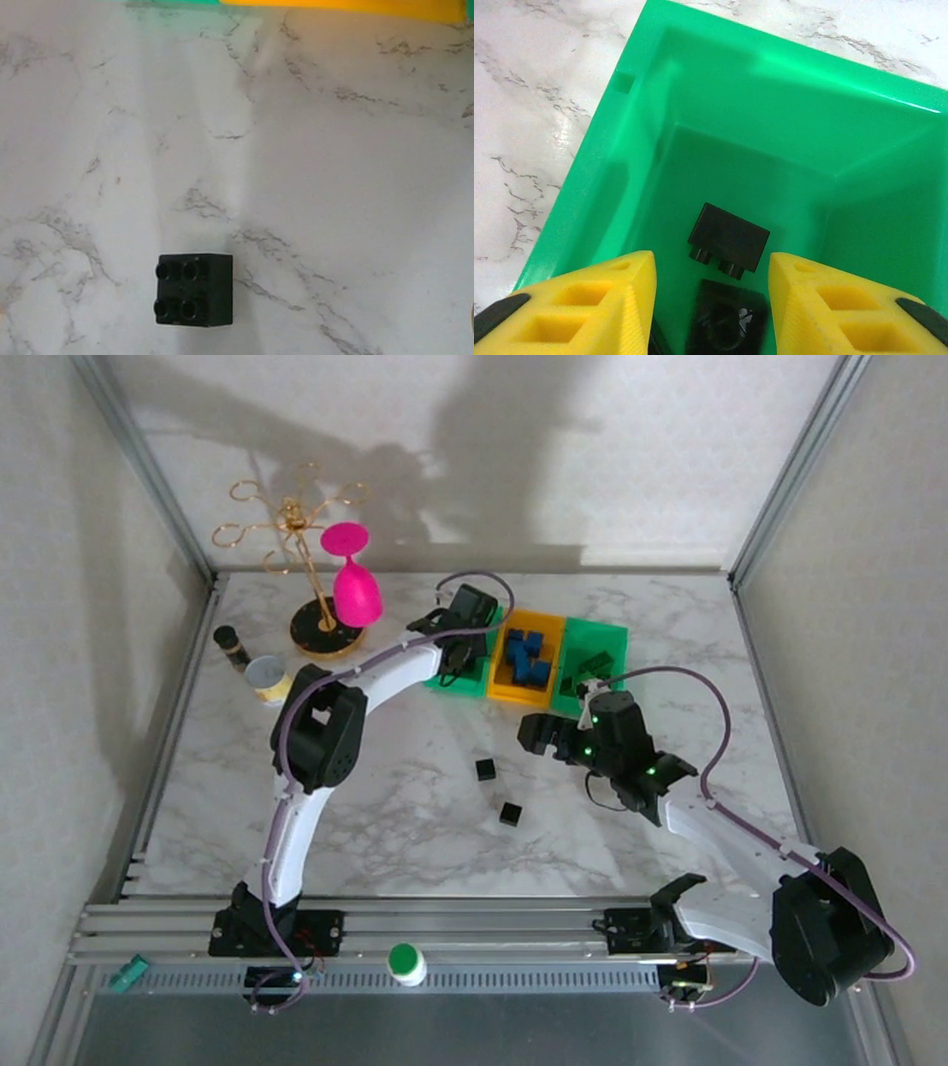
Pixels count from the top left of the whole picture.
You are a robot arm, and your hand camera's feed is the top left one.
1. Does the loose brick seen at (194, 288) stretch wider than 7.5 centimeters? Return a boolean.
false
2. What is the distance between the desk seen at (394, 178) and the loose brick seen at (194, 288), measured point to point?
approx. 10.1 centimeters
